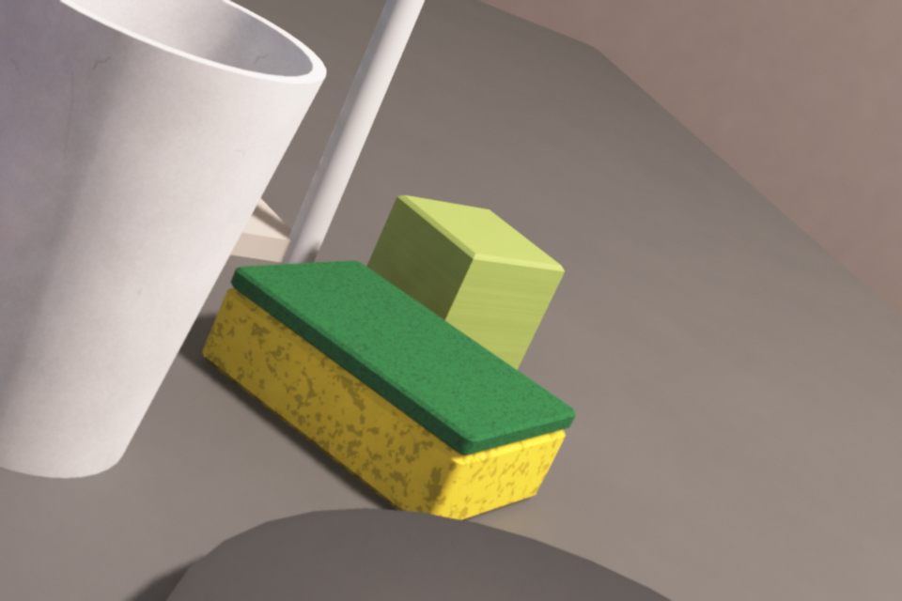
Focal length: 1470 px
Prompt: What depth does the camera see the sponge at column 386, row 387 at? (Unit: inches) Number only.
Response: 15.2

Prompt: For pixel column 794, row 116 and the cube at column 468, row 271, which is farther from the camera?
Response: pixel column 794, row 116

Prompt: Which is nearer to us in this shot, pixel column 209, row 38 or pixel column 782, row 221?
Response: pixel column 209, row 38

